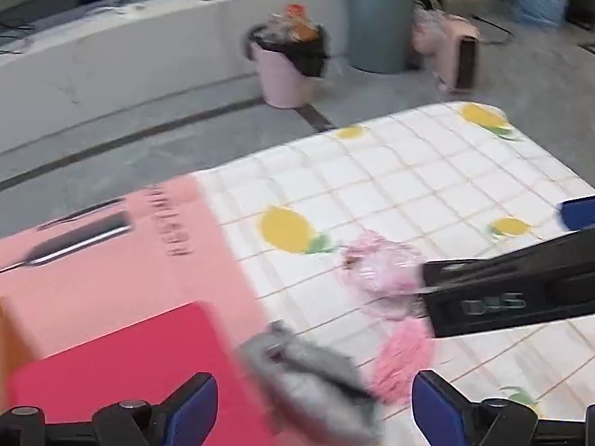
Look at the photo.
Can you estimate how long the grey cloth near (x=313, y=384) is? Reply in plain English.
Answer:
Roughly 0.109 m.
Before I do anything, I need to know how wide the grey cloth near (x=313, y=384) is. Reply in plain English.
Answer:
Probably around 0.056 m.
